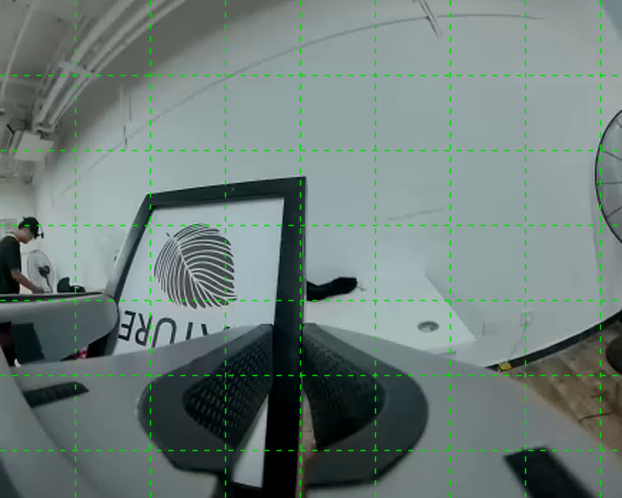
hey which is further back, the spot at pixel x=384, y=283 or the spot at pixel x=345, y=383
The spot at pixel x=384, y=283
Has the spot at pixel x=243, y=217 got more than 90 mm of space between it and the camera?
Yes
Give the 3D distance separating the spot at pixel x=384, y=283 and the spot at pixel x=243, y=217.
1072 mm
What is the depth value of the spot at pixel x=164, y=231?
138 mm
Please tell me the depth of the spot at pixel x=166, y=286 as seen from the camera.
128 mm
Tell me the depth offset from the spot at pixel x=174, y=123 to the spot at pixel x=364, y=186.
-177 mm
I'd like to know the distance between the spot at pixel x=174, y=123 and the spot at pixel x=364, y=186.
1469 mm
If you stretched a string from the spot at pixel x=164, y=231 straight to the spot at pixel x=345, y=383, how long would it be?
149 mm
